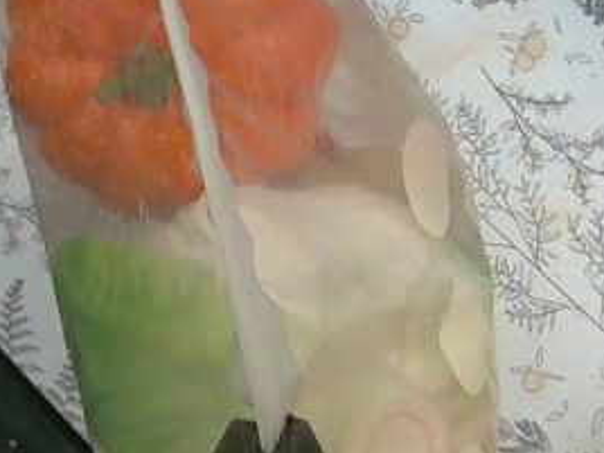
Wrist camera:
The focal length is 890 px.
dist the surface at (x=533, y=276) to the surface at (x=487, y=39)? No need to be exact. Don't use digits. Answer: One hundred eight millimetres
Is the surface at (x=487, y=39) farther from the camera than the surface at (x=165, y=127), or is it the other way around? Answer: The surface at (x=487, y=39)
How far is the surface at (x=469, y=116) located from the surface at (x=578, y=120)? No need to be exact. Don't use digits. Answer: Forty-eight millimetres
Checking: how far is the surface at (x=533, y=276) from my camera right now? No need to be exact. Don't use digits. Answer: Four hundred millimetres
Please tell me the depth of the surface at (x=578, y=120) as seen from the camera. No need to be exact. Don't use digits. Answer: Four hundred five millimetres
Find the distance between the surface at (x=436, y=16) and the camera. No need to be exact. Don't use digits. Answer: Four hundred nine millimetres
